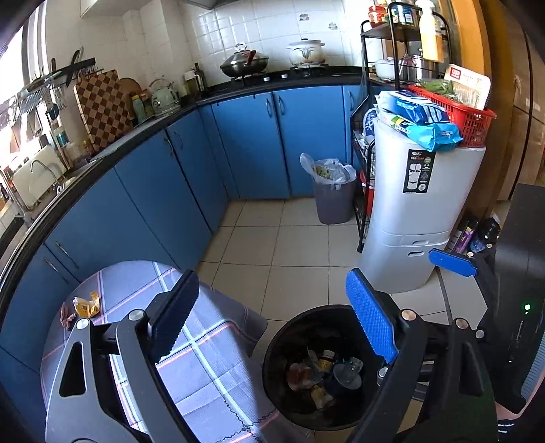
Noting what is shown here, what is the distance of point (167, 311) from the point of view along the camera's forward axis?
0.08m

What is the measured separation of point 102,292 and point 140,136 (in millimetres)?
645

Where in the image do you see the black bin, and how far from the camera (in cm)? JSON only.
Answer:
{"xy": [317, 368], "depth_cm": 39.6}

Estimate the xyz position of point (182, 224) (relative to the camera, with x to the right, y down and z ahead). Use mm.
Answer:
(-454, 30, 1002)

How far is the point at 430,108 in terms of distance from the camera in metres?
0.34

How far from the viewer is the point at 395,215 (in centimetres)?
56.4

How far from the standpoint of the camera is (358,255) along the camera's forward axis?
102.3 centimetres

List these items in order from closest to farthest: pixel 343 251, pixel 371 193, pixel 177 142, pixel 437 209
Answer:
pixel 437 209, pixel 371 193, pixel 177 142, pixel 343 251

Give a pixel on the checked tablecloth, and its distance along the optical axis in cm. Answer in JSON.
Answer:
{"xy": [204, 371], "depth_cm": 21.7}

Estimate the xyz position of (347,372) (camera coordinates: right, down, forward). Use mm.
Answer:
(179, 366, 377)

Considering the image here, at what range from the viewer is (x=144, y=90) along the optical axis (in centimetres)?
112.0

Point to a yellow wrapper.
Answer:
(87,305)

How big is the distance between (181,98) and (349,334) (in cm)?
166.9

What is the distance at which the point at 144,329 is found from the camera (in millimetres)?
65

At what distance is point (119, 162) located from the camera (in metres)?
0.60

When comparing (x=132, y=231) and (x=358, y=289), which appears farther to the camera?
(x=132, y=231)

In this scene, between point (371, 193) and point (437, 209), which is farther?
point (371, 193)

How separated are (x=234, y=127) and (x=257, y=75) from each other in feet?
1.42

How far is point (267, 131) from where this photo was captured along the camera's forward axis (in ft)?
3.74

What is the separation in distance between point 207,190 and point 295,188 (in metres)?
0.57
